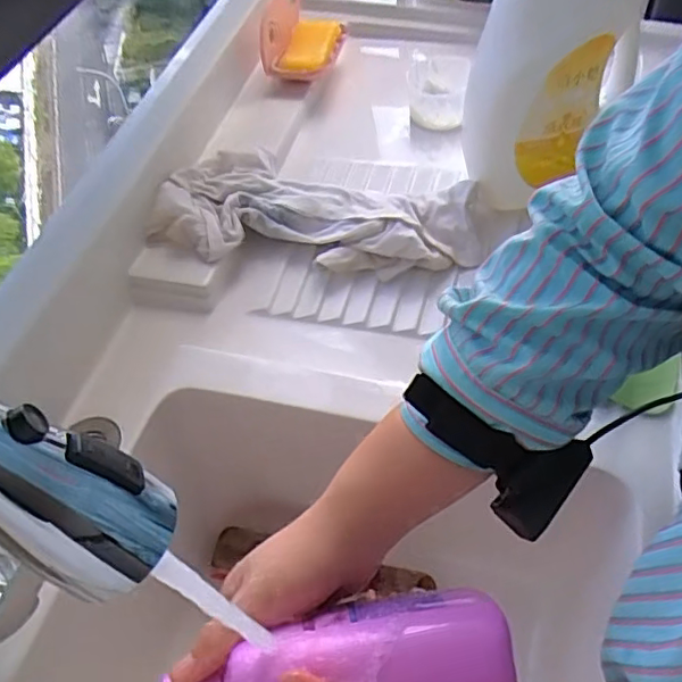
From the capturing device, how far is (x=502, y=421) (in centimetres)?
37.4

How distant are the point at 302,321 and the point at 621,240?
0.36 meters

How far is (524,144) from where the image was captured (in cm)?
61.5

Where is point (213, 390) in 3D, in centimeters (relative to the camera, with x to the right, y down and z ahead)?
(-11.4, 4.6, 59.2)

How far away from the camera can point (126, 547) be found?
0.25m

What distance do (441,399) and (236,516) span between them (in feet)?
1.30

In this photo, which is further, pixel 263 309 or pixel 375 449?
pixel 263 309

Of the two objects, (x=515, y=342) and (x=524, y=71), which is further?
(x=524, y=71)

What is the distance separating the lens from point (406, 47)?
0.97m

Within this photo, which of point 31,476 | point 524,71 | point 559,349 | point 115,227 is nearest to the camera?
point 31,476

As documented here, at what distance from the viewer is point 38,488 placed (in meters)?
0.23

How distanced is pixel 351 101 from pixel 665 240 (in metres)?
0.65

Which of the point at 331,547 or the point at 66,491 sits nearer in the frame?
the point at 66,491

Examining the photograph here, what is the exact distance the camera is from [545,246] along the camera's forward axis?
0.36 m

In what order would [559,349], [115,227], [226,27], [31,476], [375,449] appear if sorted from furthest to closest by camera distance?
[226,27], [115,227], [375,449], [559,349], [31,476]

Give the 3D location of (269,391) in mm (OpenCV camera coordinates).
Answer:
(-62, 46, 582)

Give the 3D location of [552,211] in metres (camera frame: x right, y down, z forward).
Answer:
(0.122, -0.073, 0.369)

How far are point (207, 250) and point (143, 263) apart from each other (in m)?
0.07

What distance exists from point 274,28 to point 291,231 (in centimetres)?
31.3

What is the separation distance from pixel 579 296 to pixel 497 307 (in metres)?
0.04

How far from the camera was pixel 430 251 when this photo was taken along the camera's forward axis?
63.9 centimetres

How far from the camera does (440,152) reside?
81.8cm

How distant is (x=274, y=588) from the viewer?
377 mm
